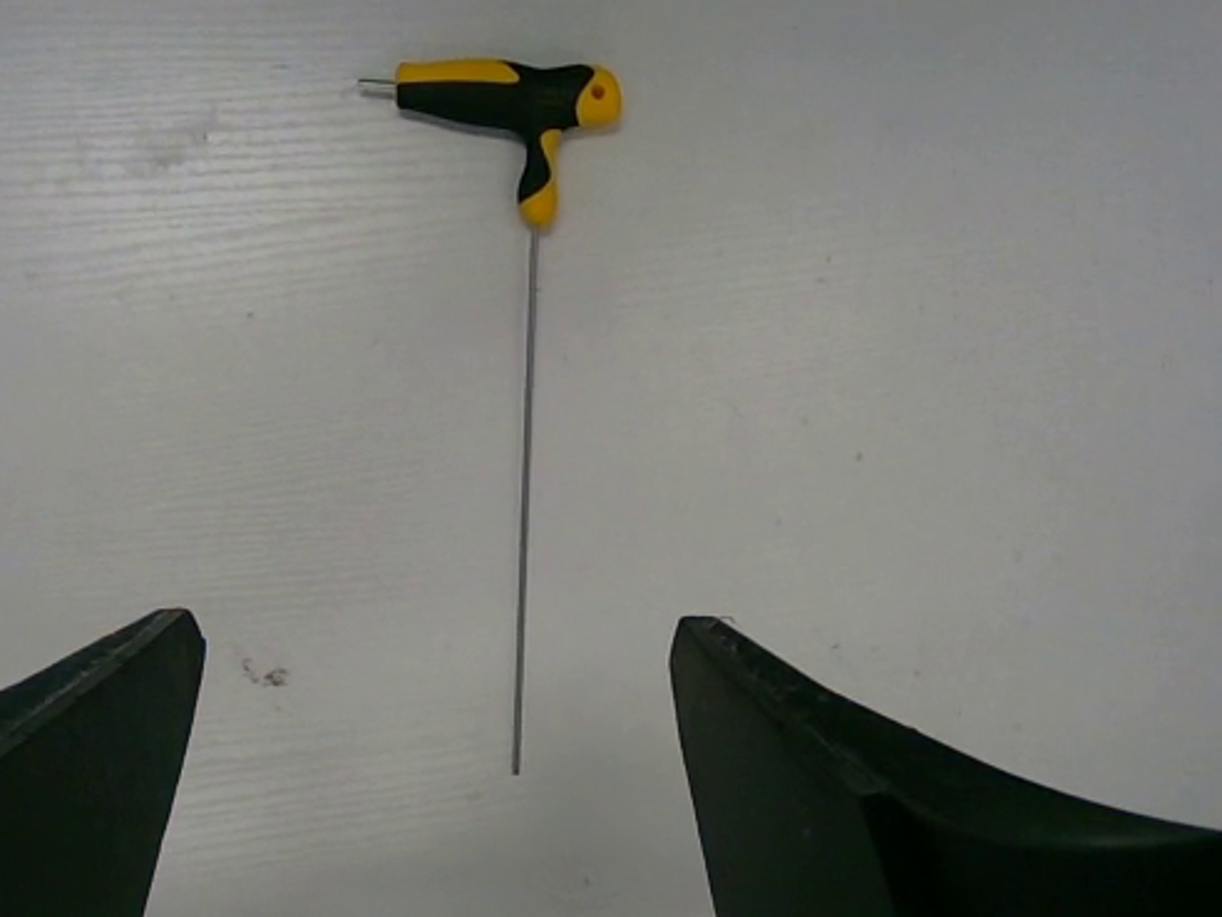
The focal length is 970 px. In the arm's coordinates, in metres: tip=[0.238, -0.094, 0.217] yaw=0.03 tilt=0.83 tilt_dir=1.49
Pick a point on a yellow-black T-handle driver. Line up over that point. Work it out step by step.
Yellow-black T-handle driver: pixel (493, 95)
Where the gripper would land: (387, 534)
Offset right in the image ≈ 0.035 m
Offset up in the image ≈ 0.150 m
Image right, in the arm's axes = (cos(yaw), sin(yaw)) = (cos(0.03), sin(0.03)) = (1.000, 0.030)
Image up, in the arm's axes = (-sin(yaw), cos(yaw)) = (-0.030, 1.000)
Move = offset right × image right + offset up × image up = 0.035 × (1.000, 0.030) + 0.150 × (-0.030, 1.000) = (0.031, 0.151) m
Goal = tip + move = (0.238, -0.094) + (0.031, 0.151) = (0.269, 0.057) m
Distance to move = √(0.031² + 0.151²) = 0.154 m
Lined up before moving (within 0.02 m)? 0.154 ≥ 0.02, so no
